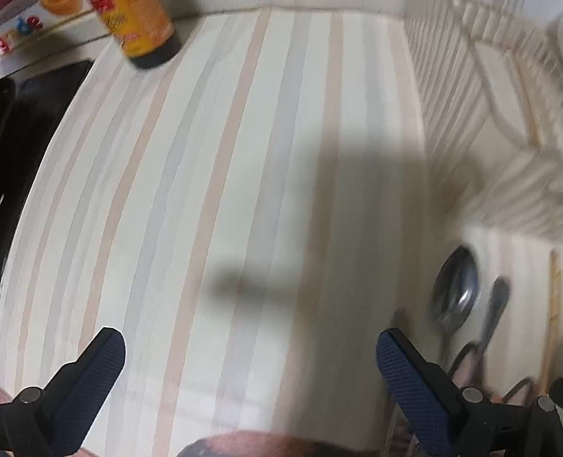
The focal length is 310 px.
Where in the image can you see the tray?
(490, 67)

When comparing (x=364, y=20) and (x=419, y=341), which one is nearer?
(x=419, y=341)

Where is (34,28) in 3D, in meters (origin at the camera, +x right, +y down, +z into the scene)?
(-0.382, -0.334, 0.286)

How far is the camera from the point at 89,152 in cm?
24.7

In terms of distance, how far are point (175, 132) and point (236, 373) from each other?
195 millimetres

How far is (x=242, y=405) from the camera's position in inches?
6.64

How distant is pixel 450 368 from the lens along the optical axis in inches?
6.39

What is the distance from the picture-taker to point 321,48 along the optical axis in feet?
0.84

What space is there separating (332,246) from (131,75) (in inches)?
10.91

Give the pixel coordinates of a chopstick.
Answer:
[551, 316]

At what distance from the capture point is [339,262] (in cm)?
19.3

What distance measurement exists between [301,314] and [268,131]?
138 mm

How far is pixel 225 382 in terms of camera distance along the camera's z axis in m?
0.17

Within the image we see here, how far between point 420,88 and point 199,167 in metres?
0.20

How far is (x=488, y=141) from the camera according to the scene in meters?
0.12

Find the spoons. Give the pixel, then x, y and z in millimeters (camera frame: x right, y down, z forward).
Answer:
(454, 291), at (107, 37, 164)

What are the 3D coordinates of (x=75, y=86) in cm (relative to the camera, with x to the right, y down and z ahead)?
(-24.9, -18.1, 28.6)

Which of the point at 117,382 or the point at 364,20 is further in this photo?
the point at 364,20

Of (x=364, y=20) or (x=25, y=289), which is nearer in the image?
(x=25, y=289)

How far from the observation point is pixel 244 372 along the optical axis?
17.6cm
